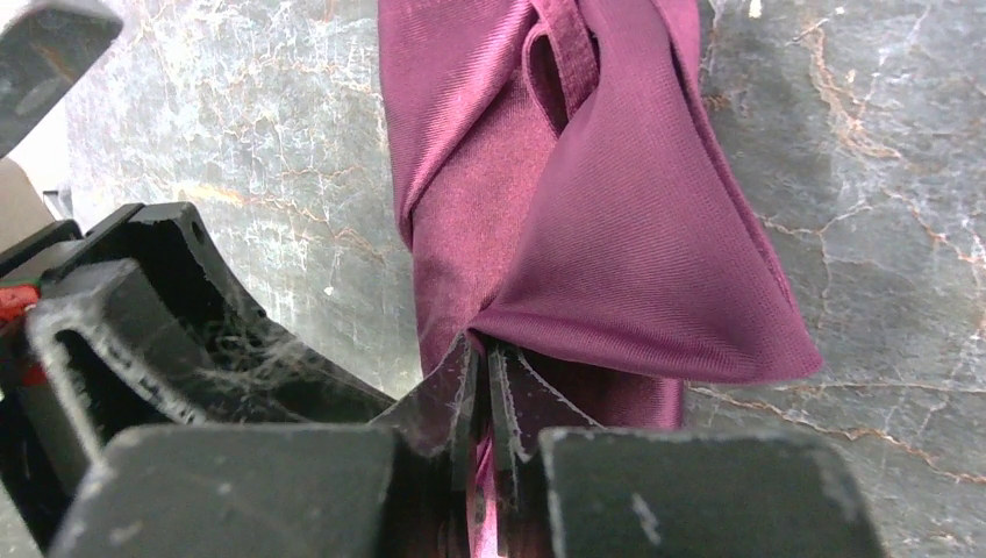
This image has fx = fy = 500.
Input: By how much, and which way, is the cloth at (593, 255) off to the side of the gripper?
Options: 0.026 m left | 0.026 m right
Output: 0.026 m right
Input: The cloth at (593, 255) is how far from the camera?
Options: 0.054 m | 0.256 m | 0.117 m | 0.025 m
Output: 0.117 m
